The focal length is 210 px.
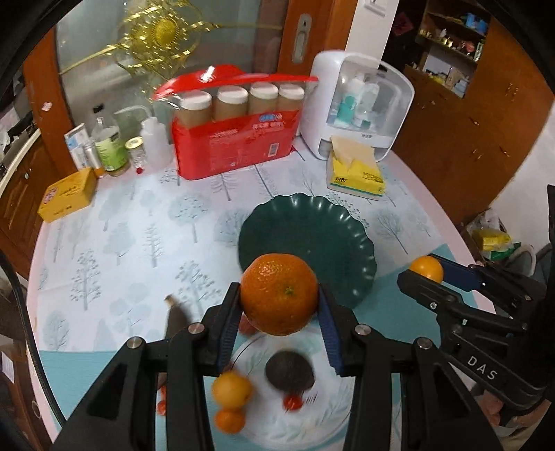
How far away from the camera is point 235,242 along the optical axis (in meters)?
0.361

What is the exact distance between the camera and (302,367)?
0.216 meters

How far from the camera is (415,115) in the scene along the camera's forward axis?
1430 millimetres

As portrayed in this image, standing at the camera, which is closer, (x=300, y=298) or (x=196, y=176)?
(x=300, y=298)

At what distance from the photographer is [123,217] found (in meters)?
0.356

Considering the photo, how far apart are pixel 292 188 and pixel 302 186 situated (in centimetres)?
2.8

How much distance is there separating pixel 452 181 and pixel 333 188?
5.358 feet

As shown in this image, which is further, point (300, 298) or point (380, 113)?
point (380, 113)

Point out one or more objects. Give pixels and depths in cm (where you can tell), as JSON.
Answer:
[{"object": "large orange mandarin", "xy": [280, 293], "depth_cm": 10.2}, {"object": "plate", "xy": [323, 229], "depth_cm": 39.2}, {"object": "small mandarin", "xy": [229, 422]}, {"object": "yellow tissue pack", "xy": [355, 173], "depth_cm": 43.0}, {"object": "yellow box", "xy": [67, 198]}, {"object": "avocado", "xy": [289, 372], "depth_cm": 21.2}]

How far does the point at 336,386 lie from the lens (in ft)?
0.808

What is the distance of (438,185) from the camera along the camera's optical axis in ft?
4.738

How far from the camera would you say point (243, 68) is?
45.3 cm

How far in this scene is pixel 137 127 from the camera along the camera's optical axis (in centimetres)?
38.6

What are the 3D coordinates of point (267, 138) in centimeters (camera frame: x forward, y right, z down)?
(42.5, -1.8, -20.7)

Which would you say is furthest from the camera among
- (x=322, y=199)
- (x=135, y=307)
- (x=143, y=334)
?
(x=322, y=199)

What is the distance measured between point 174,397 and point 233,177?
44.8cm

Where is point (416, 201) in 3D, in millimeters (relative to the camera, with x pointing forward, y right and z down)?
(502, 393, -96)

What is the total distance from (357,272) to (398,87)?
1.557ft
